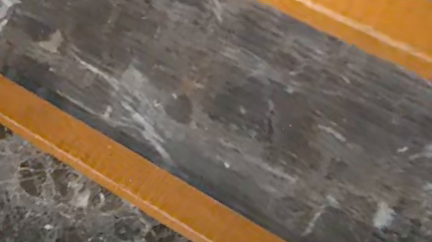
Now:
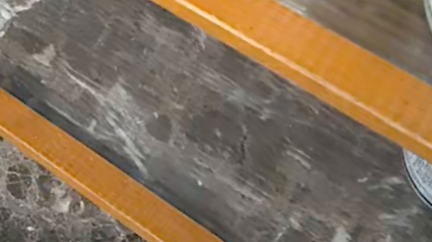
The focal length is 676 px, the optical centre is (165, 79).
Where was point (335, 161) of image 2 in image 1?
[371, 131]
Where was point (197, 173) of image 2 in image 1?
[223, 154]
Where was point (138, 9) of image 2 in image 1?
out of view
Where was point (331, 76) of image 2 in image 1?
[383, 26]
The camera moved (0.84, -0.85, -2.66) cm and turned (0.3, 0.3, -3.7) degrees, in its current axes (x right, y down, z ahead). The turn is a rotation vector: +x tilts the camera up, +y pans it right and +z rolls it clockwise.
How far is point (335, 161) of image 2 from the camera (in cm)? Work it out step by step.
Same point in image 1: (371, 131)
Lens distortion: small, but non-square pixels can throw off triangulation
Depth by eye ~ 37.7 cm
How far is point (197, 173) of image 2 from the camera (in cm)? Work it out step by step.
Same point in image 1: (223, 154)
Lens distortion: small, but non-square pixels can throw off triangulation
Depth by eye ~ 37.6 cm
